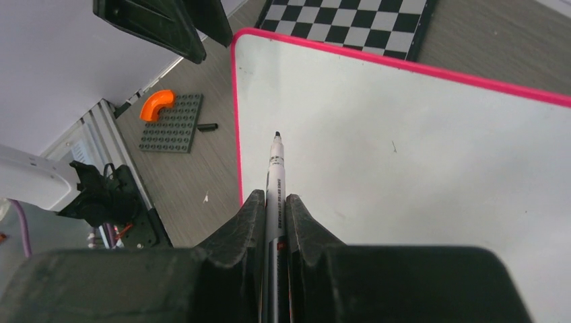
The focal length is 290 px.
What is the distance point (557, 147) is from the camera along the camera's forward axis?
177mm

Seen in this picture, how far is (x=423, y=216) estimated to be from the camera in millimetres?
256

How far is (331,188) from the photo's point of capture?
1.045ft

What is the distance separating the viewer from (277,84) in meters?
0.299

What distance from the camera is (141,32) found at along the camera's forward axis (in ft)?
0.766

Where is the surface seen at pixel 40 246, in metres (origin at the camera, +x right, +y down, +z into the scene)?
(-0.533, 0.180, 0.636)

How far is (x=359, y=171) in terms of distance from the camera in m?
0.283

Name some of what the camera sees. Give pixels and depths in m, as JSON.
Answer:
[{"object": "marker", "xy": [275, 171], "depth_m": 0.154}]

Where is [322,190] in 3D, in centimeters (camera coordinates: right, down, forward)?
(4.6, 2.9, 32.9)

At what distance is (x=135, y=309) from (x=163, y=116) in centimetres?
64.0

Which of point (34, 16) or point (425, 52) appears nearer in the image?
point (425, 52)

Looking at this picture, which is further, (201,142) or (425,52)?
(201,142)

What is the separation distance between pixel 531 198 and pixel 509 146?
1.54 inches

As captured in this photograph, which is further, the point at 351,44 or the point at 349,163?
the point at 351,44

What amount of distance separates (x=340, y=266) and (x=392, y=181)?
247mm

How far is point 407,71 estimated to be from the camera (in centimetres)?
22.0

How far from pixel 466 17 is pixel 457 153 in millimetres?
371

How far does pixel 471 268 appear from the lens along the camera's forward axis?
1.30 inches
